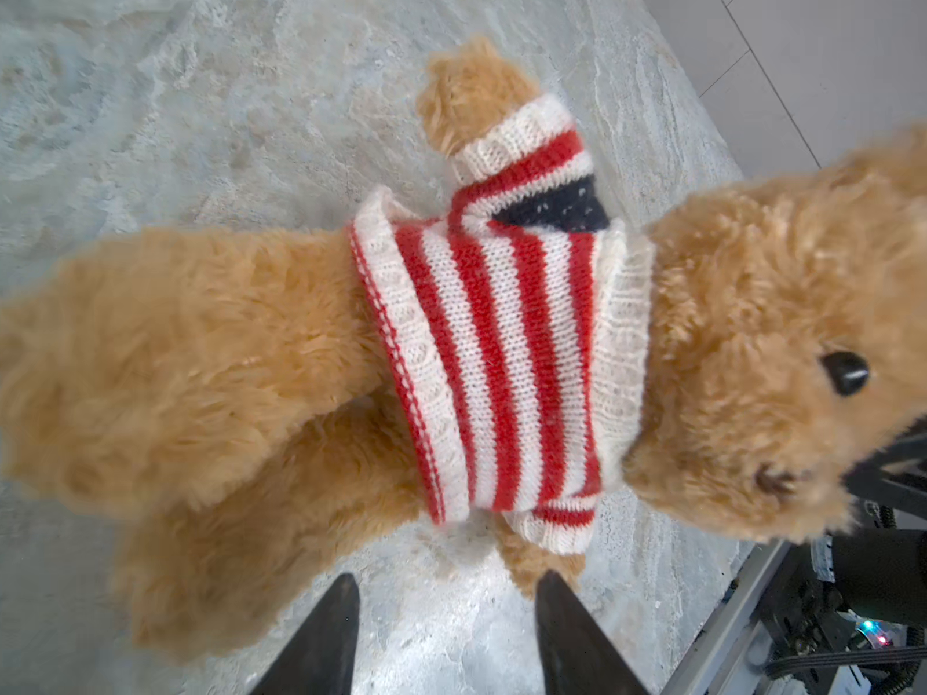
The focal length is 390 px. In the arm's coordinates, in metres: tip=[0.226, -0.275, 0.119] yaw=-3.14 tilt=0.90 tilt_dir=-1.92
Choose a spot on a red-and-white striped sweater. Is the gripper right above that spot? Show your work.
Red-and-white striped sweater: at (510, 372)
Where the gripper would land: (351, 562)
Error right in the image ≈ 0.023 m
Error up in the image ≈ 0.057 m
Image right, in the arm's axes = (cos(yaw), sin(yaw)) = (cos(-3.14), sin(-3.14)) = (-1.000, -0.002)
Image up, in the arm's axes = (-sin(yaw), cos(yaw)) = (0.002, -1.000)
Move = error right × image right + error up × image up = 0.023 × (-1.000, -0.002) + 0.057 × (0.002, -1.000) = (-0.023, -0.057) m
Target = tip + move = (0.226, -0.275) + (-0.023, -0.057) = (0.203, -0.332) m
Distance to move = √((-0.023)² + (-0.057)²) = 0.061 m
Lined up (within 0.02 m)? 0.061 ≥ 0.02, so no
